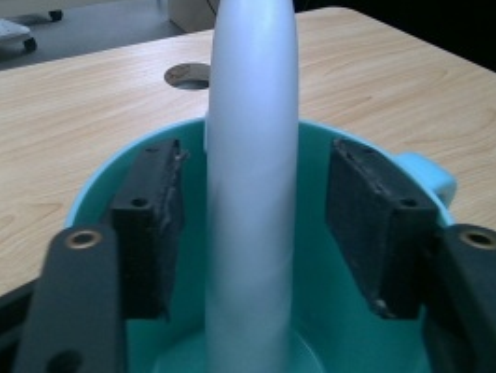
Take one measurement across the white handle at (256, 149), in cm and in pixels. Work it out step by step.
Physical size ≈ 2.1 cm
Opposite edges: (206, 149), (297, 149)
Size in the image = 297 - 206 = 91 px
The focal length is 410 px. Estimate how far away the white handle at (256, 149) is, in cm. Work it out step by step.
Depth = focal length × physical size / size in the image = 410 × 2.1 / 91 = 9.5 cm
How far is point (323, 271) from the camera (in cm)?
13.8
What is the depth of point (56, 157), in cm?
26.3
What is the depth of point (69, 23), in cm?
194.9
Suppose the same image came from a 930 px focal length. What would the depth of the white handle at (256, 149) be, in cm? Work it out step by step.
Depth = focal length × physical size / size in the image = 930 × 2.1 / 91 = 21.5 cm
